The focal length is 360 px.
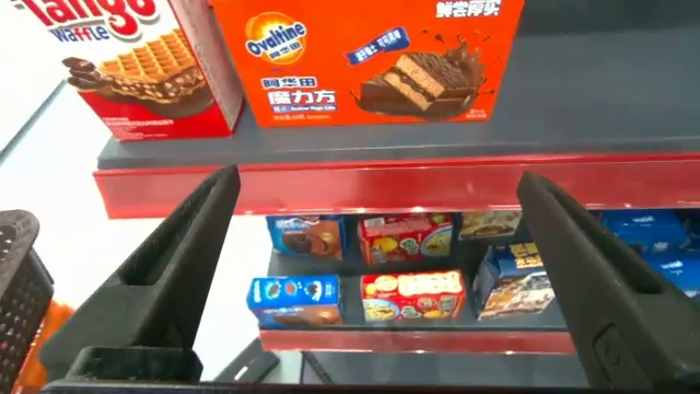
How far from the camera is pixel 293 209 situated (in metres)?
0.256

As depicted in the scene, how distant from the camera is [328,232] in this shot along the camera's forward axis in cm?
58.2

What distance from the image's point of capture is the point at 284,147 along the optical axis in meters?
0.248

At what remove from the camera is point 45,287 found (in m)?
0.304

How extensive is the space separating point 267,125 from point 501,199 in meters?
0.172

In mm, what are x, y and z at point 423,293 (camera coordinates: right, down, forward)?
(97, 125, 486)

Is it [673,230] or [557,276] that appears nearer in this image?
[557,276]

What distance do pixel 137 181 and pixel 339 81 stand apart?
0.156 metres

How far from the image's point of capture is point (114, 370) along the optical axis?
0.063 meters

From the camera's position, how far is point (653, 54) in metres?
0.284

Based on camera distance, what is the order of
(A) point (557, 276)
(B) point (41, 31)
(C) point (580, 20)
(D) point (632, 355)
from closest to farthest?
1. (D) point (632, 355)
2. (A) point (557, 276)
3. (B) point (41, 31)
4. (C) point (580, 20)

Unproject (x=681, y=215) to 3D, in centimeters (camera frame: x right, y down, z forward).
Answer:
(45.6, 1.9, 49.5)

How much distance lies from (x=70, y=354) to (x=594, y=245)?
0.117m

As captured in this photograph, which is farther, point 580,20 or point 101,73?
point 580,20

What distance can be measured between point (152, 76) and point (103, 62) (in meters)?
0.028

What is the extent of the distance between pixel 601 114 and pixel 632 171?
4.4cm

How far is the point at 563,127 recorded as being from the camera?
239 millimetres

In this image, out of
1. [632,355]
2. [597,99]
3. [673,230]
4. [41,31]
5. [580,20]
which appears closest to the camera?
[632,355]

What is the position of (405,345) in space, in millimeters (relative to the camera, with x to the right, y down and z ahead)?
(81, 218, 544)

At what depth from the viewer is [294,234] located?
0.598m

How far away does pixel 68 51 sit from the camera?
0.207m

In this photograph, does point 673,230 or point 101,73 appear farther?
point 673,230
